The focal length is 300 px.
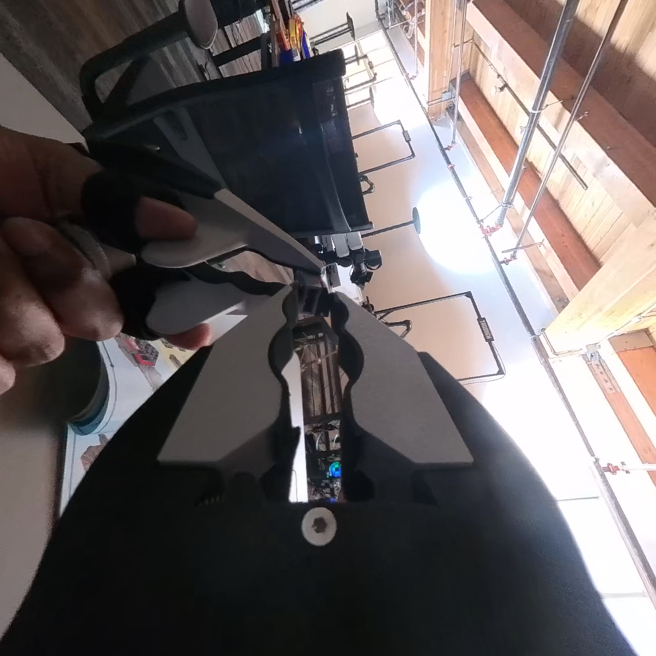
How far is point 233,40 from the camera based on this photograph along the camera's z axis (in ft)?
11.25

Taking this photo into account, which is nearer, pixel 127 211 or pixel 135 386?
pixel 127 211

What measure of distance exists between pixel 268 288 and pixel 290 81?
644mm

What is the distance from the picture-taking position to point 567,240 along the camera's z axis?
11.680ft

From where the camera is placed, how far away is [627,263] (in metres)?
2.16

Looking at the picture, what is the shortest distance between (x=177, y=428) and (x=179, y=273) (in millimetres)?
118

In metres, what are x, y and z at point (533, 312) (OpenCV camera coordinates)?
(2.595, -0.215, 3.894)

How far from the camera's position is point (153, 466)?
6.2 centimetres

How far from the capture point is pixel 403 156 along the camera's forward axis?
4.38 m

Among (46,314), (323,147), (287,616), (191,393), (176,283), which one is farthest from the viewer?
(323,147)

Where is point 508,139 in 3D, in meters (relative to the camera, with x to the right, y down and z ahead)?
(2.577, -2.709, 4.299)

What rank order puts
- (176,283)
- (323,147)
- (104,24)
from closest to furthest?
(176,283) < (323,147) < (104,24)

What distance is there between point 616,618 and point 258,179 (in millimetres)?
4523

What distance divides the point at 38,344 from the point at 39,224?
0.05m

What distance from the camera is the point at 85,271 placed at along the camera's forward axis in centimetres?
11.9

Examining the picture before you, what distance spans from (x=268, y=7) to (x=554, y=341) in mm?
4564

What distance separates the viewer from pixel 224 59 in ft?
9.07

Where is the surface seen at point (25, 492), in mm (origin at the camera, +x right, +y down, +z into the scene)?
(-189, 102, 185)

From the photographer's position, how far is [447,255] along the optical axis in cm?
449.2

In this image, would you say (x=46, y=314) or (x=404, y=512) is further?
(x=46, y=314)

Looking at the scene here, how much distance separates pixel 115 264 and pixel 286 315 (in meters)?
0.09

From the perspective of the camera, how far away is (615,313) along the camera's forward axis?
254.6 cm

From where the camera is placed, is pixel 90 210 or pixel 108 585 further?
pixel 90 210
